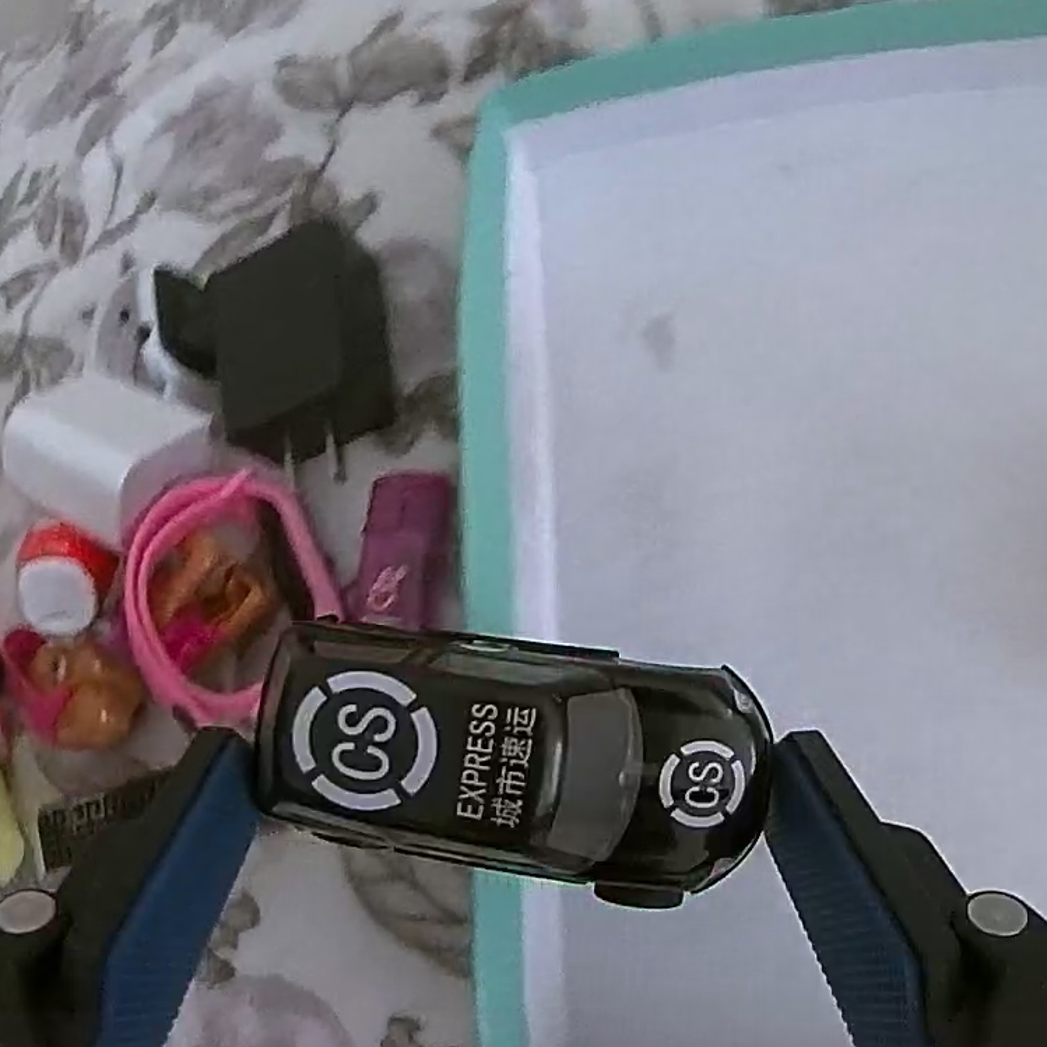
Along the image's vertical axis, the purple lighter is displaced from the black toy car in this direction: up.
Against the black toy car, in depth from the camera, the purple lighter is farther.
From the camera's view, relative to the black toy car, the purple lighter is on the left.
